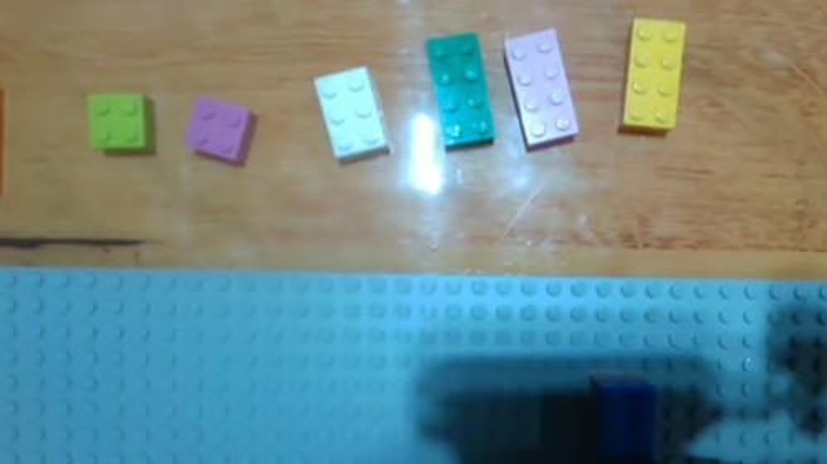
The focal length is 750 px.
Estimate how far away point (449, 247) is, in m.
0.24
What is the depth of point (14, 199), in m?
0.23
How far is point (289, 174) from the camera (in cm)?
23.6
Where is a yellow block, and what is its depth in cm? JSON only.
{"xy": [658, 35], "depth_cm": 23.1}
